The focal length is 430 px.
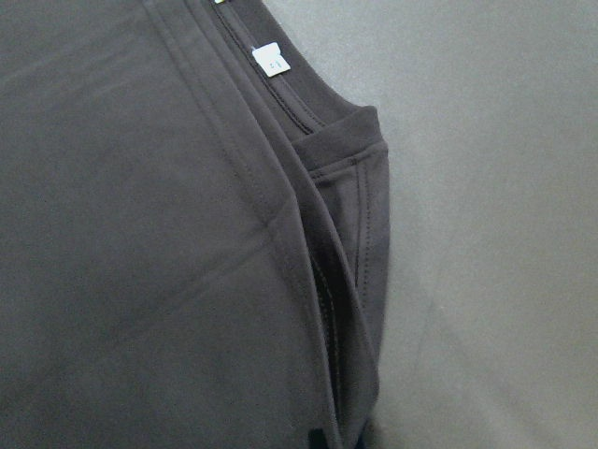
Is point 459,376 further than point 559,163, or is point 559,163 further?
point 559,163

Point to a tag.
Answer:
[271,61]

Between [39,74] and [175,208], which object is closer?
[175,208]

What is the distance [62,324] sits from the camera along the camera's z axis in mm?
181

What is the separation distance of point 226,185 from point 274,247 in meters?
0.037

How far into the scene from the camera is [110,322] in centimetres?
17.9

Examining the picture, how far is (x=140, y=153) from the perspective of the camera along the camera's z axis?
206 millimetres

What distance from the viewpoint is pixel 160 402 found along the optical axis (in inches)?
6.55

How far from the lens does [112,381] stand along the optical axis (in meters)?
0.171

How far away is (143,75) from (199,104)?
37 millimetres

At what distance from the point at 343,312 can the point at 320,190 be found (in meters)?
0.054

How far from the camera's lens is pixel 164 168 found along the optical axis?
20.2 centimetres

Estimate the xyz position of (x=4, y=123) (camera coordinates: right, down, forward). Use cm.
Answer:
(-15.3, -5.1, 22.2)

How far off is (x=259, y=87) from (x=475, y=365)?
0.156 m

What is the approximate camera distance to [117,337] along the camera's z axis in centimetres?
17.7

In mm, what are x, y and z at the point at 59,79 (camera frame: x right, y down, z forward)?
(-127, -76, 228)

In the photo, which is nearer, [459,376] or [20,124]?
[459,376]

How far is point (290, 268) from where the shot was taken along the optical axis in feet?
0.585
